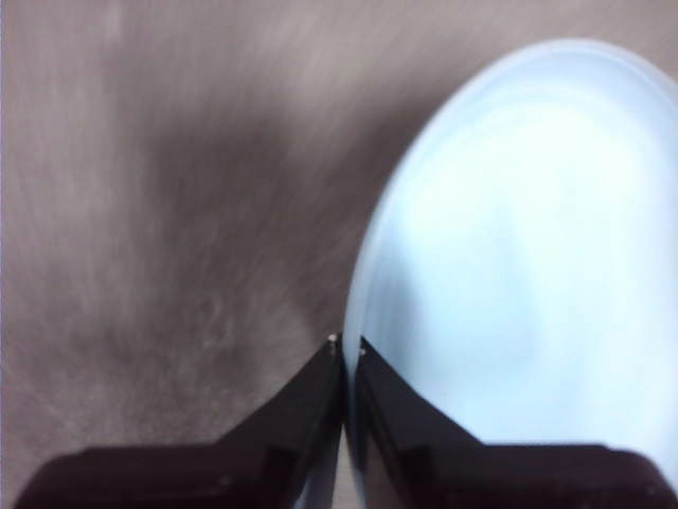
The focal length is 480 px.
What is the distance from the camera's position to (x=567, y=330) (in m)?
0.188

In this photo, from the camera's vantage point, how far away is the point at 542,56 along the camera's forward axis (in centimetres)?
16.6

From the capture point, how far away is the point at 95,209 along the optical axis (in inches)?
7.83

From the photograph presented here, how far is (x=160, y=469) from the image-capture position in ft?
0.178

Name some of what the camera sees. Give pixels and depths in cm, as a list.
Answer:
- plate (519, 266): 17.7 cm

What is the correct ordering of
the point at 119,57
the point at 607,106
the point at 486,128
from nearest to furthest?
the point at 486,128, the point at 607,106, the point at 119,57

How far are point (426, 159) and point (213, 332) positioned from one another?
0.107m

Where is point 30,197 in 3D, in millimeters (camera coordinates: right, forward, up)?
(-129, 196, 23)

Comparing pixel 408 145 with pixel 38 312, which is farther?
pixel 408 145

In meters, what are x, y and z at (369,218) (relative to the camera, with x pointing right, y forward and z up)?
(0.010, 0.213, 0.016)

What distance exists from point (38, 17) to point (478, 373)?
24.3cm

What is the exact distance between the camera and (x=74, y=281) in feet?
0.625

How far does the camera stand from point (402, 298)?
0.152 meters

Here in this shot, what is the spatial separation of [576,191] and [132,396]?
0.614 ft

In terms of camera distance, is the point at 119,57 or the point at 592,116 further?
the point at 119,57

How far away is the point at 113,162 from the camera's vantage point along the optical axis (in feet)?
0.672

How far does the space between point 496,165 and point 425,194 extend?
32 mm

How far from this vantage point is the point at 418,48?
24.2 cm
